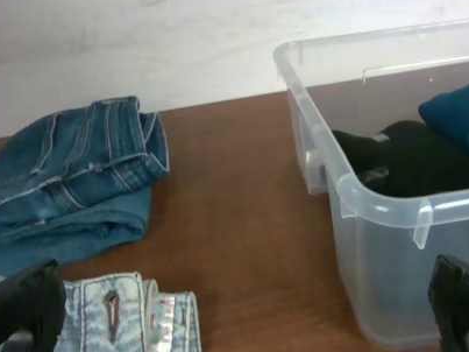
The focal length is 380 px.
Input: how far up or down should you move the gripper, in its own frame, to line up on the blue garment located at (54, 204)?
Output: down by 12.8 cm
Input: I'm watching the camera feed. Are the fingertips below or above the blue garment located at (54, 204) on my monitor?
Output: below
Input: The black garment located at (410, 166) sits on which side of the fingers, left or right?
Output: right
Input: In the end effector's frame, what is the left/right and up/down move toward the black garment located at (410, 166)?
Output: right by 13.2 cm, down by 8.1 cm
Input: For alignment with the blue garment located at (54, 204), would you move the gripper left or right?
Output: left
